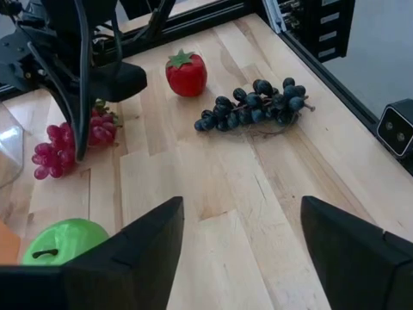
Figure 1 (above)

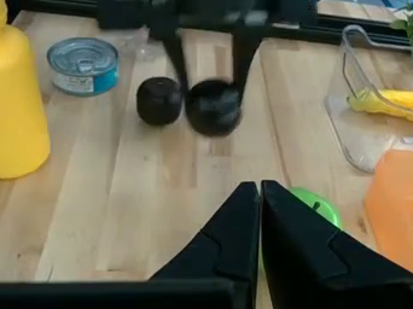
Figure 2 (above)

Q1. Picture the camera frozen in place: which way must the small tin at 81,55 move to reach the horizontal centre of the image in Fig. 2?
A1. right

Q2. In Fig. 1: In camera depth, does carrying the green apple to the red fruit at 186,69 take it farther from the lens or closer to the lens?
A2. farther

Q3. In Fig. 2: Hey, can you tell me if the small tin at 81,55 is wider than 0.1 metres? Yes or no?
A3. no

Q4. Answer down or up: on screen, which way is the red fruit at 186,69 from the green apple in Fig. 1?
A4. up

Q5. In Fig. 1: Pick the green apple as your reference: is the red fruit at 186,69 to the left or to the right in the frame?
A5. right

